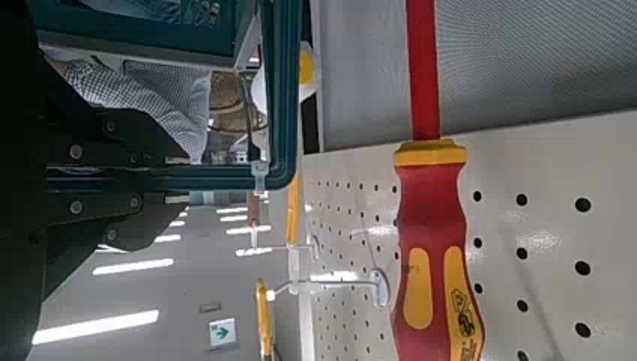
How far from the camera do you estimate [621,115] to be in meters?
0.132

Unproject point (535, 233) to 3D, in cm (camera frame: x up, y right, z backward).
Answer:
(-2.6, 11.1, -16.7)

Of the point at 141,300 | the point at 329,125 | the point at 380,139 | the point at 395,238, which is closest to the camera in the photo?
the point at 395,238

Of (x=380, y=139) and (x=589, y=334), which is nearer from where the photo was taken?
(x=589, y=334)

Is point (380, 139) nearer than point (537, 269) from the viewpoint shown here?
No

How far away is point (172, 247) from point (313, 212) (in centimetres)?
307.8

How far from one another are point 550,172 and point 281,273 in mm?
3247

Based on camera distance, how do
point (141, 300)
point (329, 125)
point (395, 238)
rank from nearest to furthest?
point (395, 238), point (329, 125), point (141, 300)

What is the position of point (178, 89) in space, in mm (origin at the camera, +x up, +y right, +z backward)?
(320, -479, -1092)

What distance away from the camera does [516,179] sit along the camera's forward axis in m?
0.175

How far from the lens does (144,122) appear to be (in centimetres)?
12.0

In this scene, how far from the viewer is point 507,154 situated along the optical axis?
18.0cm

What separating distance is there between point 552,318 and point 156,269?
337.2 centimetres

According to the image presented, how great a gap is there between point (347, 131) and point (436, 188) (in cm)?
32.5

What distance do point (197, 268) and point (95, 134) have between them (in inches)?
130.00

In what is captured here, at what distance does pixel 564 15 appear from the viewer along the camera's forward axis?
0.176 m

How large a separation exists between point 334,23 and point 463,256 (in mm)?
411

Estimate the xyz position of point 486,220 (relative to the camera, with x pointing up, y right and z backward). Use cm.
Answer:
(-2.2, 9.9, -19.5)

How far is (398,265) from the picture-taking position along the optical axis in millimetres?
280

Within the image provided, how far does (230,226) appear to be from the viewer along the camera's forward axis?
3.368 m

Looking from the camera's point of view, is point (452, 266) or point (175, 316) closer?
point (452, 266)

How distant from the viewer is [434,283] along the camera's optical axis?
0.105m

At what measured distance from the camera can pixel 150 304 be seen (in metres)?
2.887
